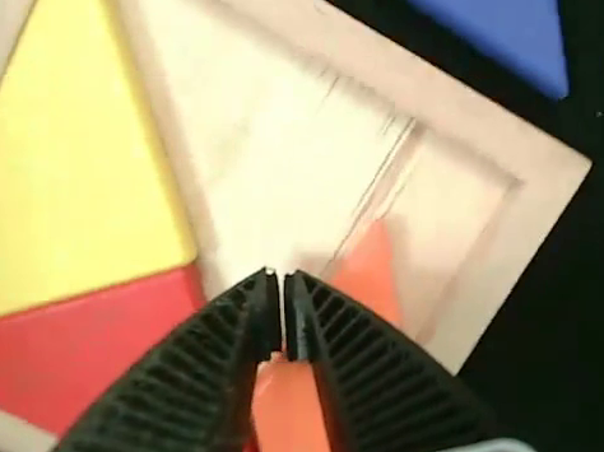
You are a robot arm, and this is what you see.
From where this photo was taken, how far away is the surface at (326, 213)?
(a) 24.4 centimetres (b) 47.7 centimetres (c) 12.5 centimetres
c
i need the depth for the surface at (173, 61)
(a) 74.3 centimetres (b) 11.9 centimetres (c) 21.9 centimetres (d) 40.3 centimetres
b
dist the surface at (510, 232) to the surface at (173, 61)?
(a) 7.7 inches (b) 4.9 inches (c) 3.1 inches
c
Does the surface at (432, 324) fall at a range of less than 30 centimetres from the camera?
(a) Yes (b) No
a
